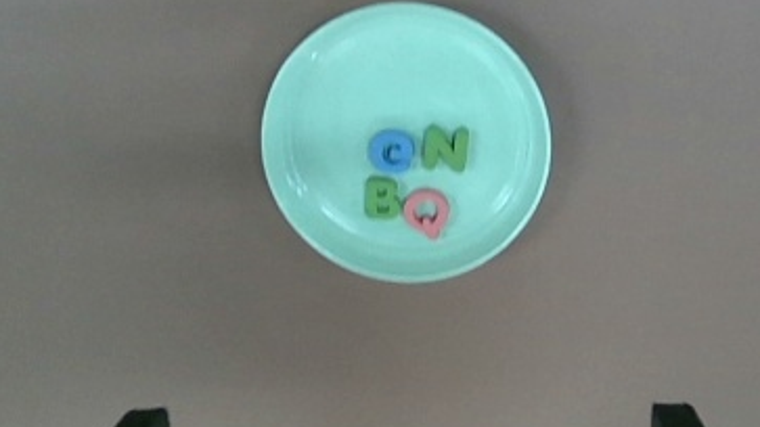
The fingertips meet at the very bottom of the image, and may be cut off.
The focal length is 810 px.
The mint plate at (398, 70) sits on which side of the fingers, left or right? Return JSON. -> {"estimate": "left"}
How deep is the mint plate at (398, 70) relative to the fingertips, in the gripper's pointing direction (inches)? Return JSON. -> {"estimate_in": 16.1}
